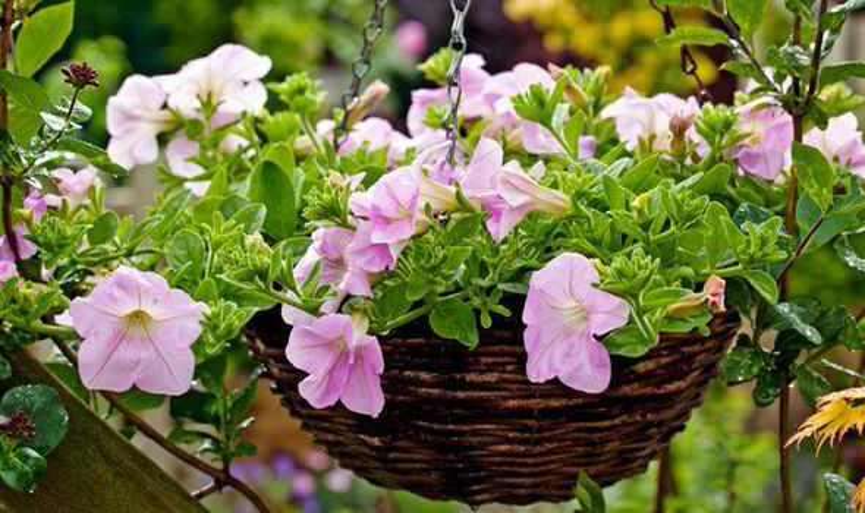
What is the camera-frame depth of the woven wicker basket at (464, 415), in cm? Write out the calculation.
Edges: (247, 341), (733, 341)
True span parallel to the image plane ~ 27.4 cm
Apparent span = 733 - 247 = 486 px
Focal length ~ 2720 px
Depth = focal length * true span / apparent span = 2720 * 27.4 / 486 = 153.3 cm
